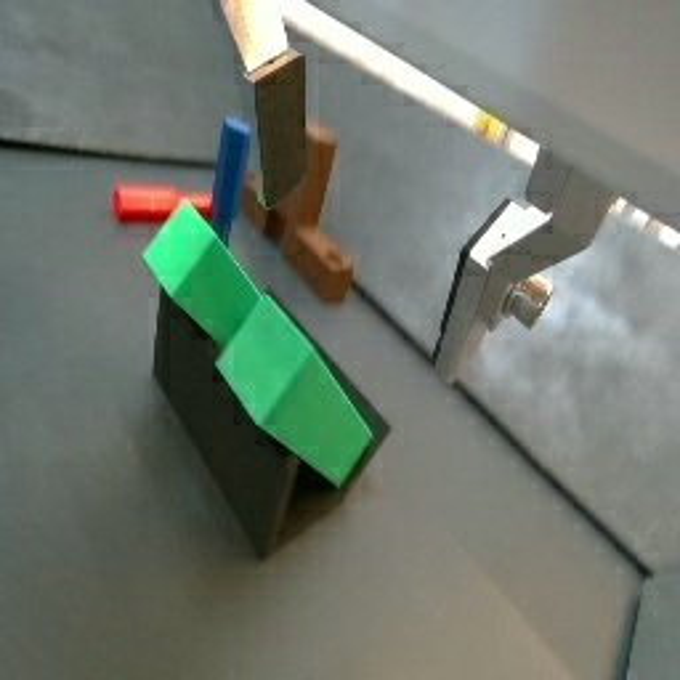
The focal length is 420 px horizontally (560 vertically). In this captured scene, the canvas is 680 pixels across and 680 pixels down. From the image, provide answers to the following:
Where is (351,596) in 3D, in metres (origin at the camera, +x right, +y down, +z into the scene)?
(0.010, 0.095, 0.206)

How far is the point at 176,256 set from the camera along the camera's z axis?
19.6 centimetres

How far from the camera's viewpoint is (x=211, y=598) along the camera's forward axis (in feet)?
0.595

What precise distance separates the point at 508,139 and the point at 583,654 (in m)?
0.427

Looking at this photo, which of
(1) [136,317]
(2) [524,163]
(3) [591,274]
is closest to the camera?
(1) [136,317]

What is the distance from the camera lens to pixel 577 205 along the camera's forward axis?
0.083m

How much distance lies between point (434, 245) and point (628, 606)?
0.906 ft

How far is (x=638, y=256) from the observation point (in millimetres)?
368

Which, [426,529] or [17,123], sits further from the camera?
[17,123]

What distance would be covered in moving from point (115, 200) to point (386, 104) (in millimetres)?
327

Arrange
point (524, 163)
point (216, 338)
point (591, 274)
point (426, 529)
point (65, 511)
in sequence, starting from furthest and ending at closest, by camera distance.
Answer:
1. point (524, 163)
2. point (591, 274)
3. point (426, 529)
4. point (216, 338)
5. point (65, 511)

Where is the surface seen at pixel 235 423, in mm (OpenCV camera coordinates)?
(-47, 29, 202)

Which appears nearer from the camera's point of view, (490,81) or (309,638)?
(490,81)

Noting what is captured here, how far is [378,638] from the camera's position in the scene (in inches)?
7.71

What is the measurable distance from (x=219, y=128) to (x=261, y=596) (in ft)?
1.584

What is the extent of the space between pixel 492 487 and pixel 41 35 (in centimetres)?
51.7

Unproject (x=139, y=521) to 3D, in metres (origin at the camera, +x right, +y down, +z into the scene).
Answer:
(-0.090, 0.063, 0.193)

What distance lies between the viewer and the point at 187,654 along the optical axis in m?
0.164

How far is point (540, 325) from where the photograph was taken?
371 mm

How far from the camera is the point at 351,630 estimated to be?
194 millimetres

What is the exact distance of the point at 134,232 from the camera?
1.202 ft

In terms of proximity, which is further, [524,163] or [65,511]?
[524,163]

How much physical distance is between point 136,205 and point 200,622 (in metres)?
0.295
